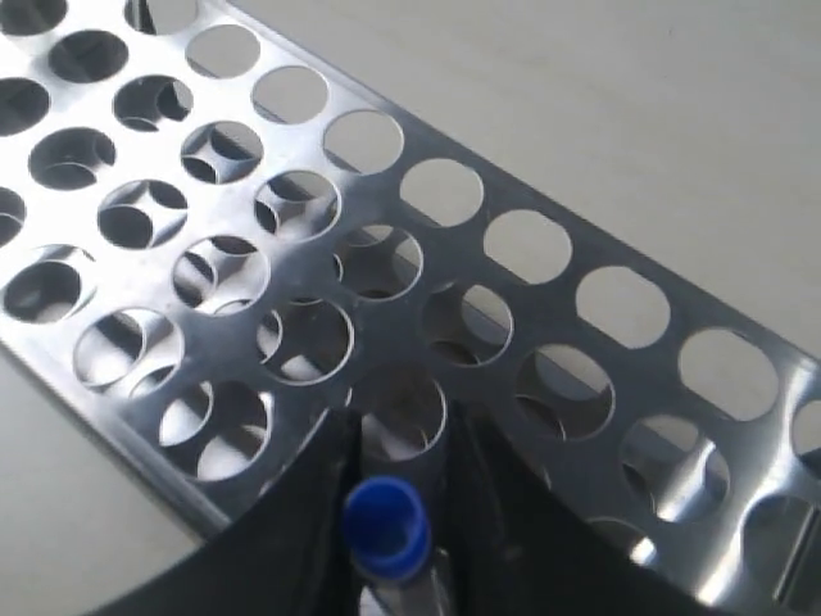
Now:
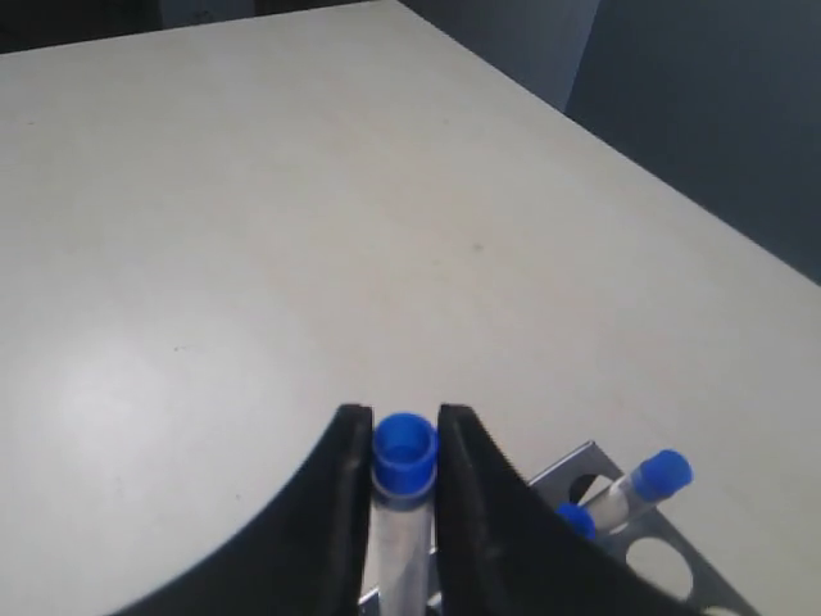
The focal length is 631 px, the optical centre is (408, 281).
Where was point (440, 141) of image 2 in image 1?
out of view
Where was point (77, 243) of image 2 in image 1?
out of view
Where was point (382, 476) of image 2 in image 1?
on the gripper
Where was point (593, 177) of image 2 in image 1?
out of view
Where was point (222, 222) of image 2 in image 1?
out of view
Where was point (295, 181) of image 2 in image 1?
out of view
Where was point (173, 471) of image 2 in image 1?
out of view
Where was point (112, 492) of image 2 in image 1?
out of view
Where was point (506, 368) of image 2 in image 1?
out of view
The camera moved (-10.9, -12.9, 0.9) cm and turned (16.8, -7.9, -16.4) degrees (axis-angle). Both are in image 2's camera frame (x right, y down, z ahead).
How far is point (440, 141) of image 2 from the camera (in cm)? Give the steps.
Same point in image 1: out of view, so can't triangulate
Estimated depth ≈ 54.1 cm
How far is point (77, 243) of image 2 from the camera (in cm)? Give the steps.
Same point in image 1: out of view, so can't triangulate
Estimated depth ≈ 40.1 cm
